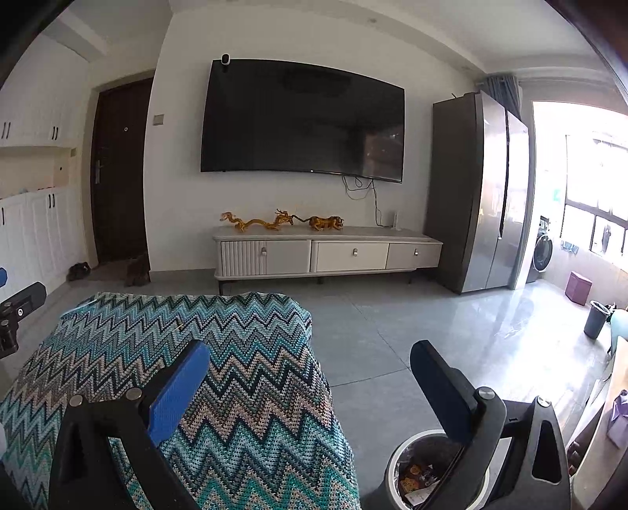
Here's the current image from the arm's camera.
Depth to the surface at (424, 153), please. Answer in feet. Answer: around 6.1 feet
Guess how far the TV stand at (329, 250) is from the lens. Answer in feet. Answer: around 5.4 feet
How far away from the viewer does the fridge at (478, 192) sit (feet)? Answer: around 4.7 feet
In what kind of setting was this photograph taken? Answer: It was taken indoors, in the living area of a home.
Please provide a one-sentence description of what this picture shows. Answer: The picture shows a bright living space with a wall-mounted television above a low cabinet bearing golden dragon-like ornaments, a tall refrigerator to the right, a zigzag-patterned cloth in the foreground, and black gripper parts at the edges of the view.
